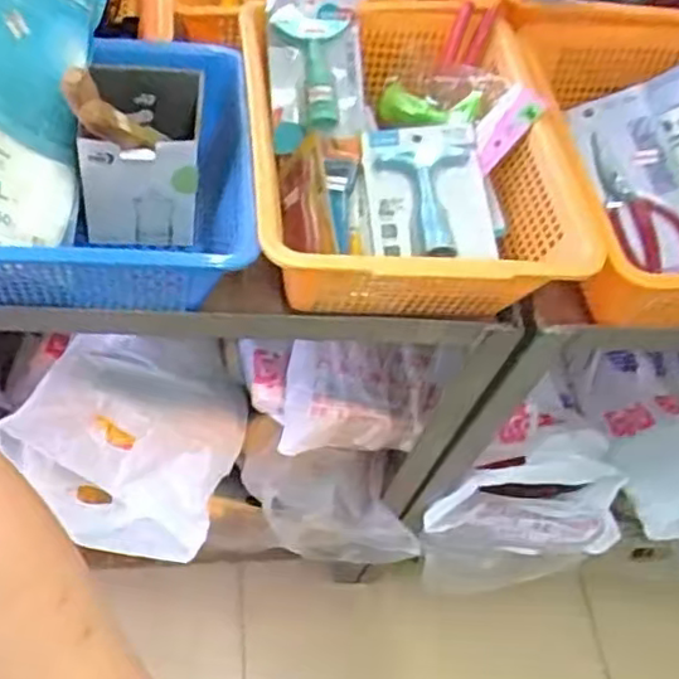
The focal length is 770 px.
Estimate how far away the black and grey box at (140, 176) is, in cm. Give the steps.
Opposite edges: (133, 66), (133, 247)
Physical size ~ 17.1 cm
Apparent size = 247 - 66 = 181 px
Distance = focal length * physical size / apparent size = 770 * 17.1 / 181 = 72.7 cm
